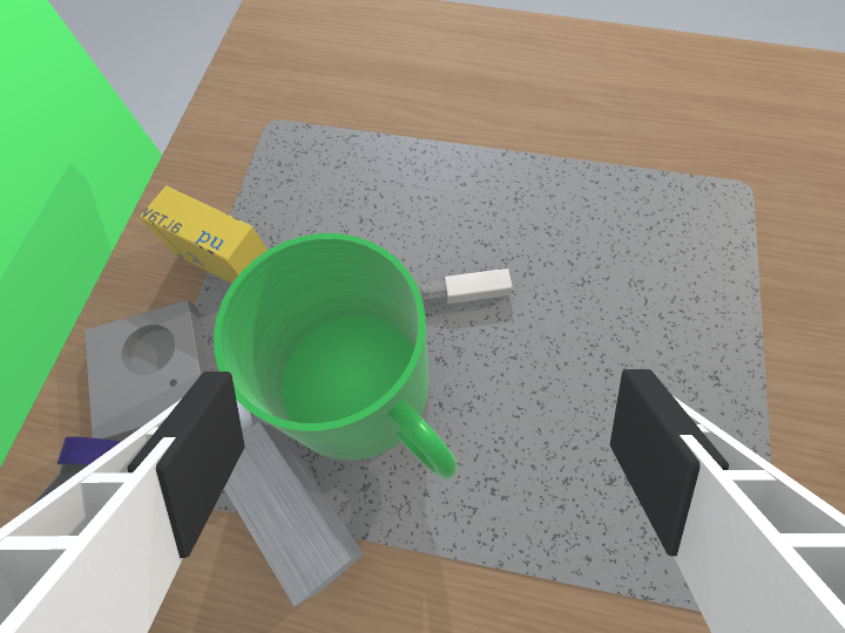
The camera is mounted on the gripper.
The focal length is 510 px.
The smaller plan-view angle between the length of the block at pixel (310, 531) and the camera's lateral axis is 52 deg.
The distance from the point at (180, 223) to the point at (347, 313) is 111 mm.
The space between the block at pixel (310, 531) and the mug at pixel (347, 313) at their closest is 5 mm.
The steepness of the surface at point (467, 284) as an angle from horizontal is 0 deg.
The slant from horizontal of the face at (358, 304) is 90 deg.
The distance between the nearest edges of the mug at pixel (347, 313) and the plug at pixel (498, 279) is 21 mm.
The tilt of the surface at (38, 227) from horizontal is 90 deg.
